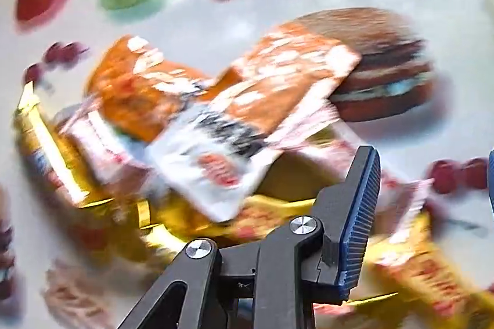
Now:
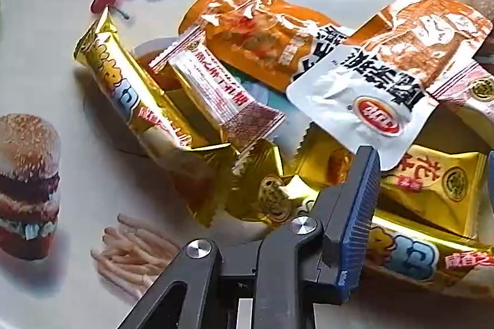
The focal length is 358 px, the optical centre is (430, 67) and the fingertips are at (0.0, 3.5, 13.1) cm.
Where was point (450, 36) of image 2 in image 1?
[301, 78]
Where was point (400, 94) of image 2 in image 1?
[239, 147]
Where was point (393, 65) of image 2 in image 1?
[238, 118]
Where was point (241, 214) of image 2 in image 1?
[130, 257]
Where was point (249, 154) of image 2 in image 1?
[127, 206]
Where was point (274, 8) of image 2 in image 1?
[154, 69]
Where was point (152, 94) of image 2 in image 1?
[63, 157]
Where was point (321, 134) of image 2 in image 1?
[175, 189]
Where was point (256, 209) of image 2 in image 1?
[138, 253]
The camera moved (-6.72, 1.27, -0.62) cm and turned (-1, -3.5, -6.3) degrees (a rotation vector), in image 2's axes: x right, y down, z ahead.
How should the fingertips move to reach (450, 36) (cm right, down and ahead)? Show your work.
Match in image 1: (301, 78)
Lens distortion: small
With the camera's turn undone = (301, 78) rotated by (1, 3.5, 6.3) degrees = (325, 59)
Shift in x = 325 - 450 = -125 px
Pixels from centre = 325 - 430 = -105 px
Depth = (focal length * move right - pixels from centre * move ahead) / shift = (358 * (-6.72) - (-105) * (-0.62)) / (-125) = (-2405.76 - 65.1) / (-125) = -2470.86 / (-125) = 19.8 cm
Right of the camera = (x - centre x) * depth / focal length = (450 - 430) * 19.8 / 358 = 1.1 cm
Down from the camera = (y - centre y) * depth / focal length = (36 - 67) * 19.8 / 358 = -1.7 cm
From the fingertips = (right, down, depth) - fingertips = (1.1, -1.7, 19.8) - (0.0, 3.5, 13.1) = (1.1, -5.2, 6.7) cm
Between the fingers? no
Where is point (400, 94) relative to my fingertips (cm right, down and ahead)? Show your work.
Match in image 1: (239, 147)
Lens distortion: too large to triangulate
Estimated depth: about 15.5 cm
Right of the camera = (x - centre x) * depth / focal length = (400 - 430) * 15.5 / 358 = -1.3 cm
Down from the camera = (y - centre y) * depth / focal length = (94 - 67) * 15.5 / 358 = 1.2 cm
From the fingertips = (right, down, depth) - fingertips = (-1.3, 1.2, 15.5) - (0.0, 3.5, 13.1) = (-1.3, -2.3, 2.4) cm
Between the fingers? no
